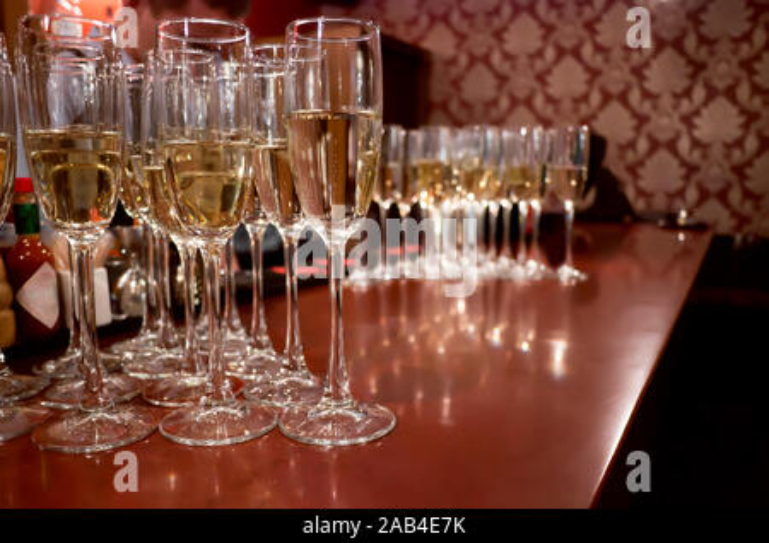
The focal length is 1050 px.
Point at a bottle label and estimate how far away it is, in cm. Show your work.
Location: (41, 296)
Edges: (40, 267), (46, 326)
Size in the image = √((46 - 40)² + (326 - 267)²) = 59 px
True size ≈ 3.9 cm
Depth = focal length × true size / size in the image = 1050 × 3.9 / 59 = 69.4 cm
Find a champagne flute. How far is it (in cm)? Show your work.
Location: (79, 207)
Edges: (58, 19), (96, 449)
Size in the image = √((96 - 58)² + (449 - 19)²) = 432 px
True size ≈ 21.6 cm
Depth = focal length × true size / size in the image = 1050 × 21.6 / 432 = 52.5 cm
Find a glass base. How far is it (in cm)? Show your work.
Location: (96, 431)
Edges: (33, 439), (156, 420)
Size in the image = √((156 - 33)² + (439 - 420)²) = 124 px
True size ≈ 6.2 cm
Depth = focal length × true size / size in the image = 1050 × 6.2 / 124 = 52.5 cm
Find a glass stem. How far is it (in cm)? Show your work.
Location: (88, 328)
Edges: (81, 241), (94, 410)
Size in the image = √((94 - 81)² + (410 - 241)²) = 169 px
True size ≈ 8.8 cm
Depth = focal length × true size / size in the image = 1050 × 8.8 / 169 = 54.7 cm
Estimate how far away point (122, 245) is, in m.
0.784
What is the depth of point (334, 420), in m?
0.533
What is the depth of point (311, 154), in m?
0.532
